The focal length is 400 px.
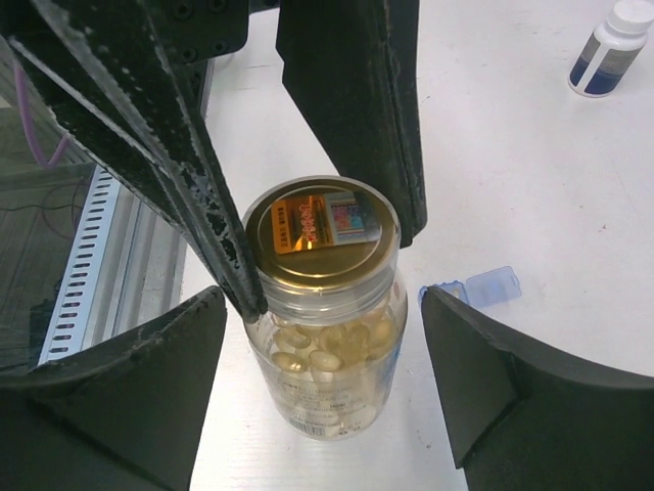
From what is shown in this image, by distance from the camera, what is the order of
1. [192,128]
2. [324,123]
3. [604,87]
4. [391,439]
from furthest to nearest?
[604,87]
[391,439]
[324,123]
[192,128]

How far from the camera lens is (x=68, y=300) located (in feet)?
1.270

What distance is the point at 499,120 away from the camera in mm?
448

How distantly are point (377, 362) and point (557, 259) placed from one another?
32.1 cm

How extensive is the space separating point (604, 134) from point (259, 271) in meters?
0.480

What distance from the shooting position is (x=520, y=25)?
1.712ft

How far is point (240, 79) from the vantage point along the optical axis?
514mm

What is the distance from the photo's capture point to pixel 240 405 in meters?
0.327

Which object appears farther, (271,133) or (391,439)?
(271,133)

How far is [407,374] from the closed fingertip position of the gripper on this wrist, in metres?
0.210

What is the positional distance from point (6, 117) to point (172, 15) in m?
1.128

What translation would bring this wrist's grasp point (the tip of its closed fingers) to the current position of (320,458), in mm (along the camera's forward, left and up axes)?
(155, 5, -144)

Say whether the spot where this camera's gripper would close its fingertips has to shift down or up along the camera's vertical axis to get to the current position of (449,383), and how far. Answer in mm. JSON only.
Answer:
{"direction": "down", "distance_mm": 23}

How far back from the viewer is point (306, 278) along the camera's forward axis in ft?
0.285

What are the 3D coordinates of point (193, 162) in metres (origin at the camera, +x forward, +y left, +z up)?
(0.073, 0.025, 0.016)

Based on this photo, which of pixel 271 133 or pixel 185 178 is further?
pixel 271 133

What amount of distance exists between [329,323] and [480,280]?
0.283 metres

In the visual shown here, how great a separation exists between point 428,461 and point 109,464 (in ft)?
0.912

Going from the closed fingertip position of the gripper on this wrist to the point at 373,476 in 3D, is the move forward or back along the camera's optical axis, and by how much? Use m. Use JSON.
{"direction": "forward", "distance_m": 0.146}

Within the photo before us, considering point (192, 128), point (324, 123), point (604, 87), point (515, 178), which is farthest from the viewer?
point (604, 87)

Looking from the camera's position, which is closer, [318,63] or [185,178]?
[185,178]

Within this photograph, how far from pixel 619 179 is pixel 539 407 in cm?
43.2

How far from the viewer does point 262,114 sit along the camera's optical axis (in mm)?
480

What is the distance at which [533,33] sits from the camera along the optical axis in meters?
0.512

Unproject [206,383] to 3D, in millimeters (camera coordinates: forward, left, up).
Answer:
(129, 40, -44)

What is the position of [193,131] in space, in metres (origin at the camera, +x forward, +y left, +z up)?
(0.071, 0.024, 0.021)

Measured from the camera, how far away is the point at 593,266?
14.14 inches
